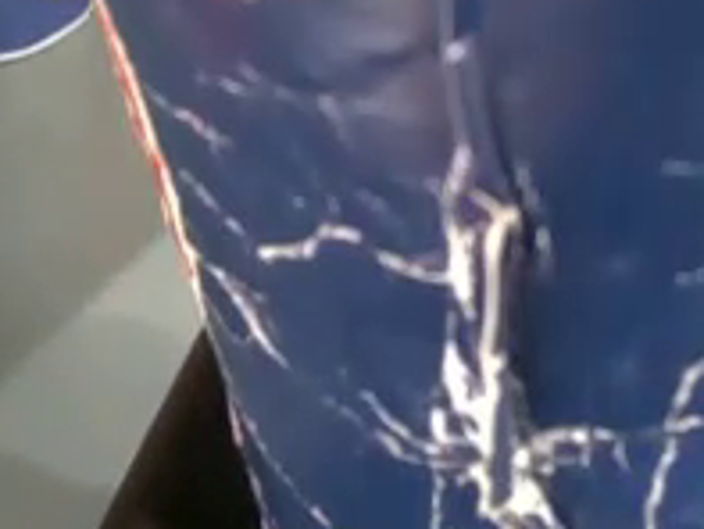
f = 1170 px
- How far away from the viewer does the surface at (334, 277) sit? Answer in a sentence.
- That's 0.052 m.
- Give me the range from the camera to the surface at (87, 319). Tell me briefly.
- Looks like 0.283 m.
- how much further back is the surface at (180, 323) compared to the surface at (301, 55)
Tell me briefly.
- About 0.238 m.
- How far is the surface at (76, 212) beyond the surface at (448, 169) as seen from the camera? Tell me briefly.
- Looks like 0.259 m.
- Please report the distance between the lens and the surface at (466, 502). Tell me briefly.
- 0.057 m or so.
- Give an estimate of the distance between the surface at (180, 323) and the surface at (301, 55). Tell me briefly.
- Estimated: 0.242 m.
